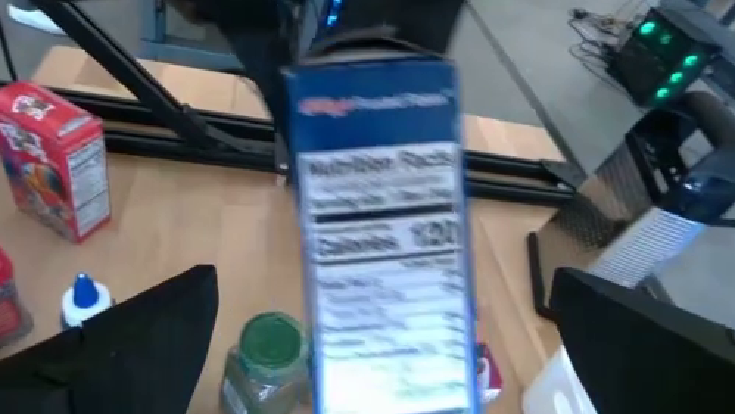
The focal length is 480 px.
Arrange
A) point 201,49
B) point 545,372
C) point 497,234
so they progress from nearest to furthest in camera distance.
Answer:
1. point 545,372
2. point 497,234
3. point 201,49

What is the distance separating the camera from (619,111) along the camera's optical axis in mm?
3089

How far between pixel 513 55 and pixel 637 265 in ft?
10.027

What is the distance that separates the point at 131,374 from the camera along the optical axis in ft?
0.230

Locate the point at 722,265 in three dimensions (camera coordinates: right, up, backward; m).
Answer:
(1.610, -0.268, -2.233)

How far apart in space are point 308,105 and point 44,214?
407 mm

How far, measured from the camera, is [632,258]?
456mm

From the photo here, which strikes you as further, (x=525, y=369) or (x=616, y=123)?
(x=616, y=123)

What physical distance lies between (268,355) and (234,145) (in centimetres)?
30.8

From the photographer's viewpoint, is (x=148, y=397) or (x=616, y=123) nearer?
(x=148, y=397)

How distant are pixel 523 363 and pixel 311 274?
1.394 feet

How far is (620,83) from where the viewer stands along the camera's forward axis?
135.49 inches

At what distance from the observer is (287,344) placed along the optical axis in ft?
0.976

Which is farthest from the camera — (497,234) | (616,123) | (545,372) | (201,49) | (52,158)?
(616,123)

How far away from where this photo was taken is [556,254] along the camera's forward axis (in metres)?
0.543

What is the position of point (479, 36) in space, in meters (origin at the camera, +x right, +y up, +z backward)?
(0.759, 1.164, -3.293)

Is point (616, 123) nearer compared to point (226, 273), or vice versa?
point (226, 273)

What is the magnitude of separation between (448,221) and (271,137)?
1.618ft

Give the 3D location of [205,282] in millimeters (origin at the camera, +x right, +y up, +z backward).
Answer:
(-33, -15, -97)

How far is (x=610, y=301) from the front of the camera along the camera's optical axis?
8.9 centimetres

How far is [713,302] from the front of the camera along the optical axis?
2.034 metres

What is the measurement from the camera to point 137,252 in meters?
0.432

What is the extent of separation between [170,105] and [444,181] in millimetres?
443
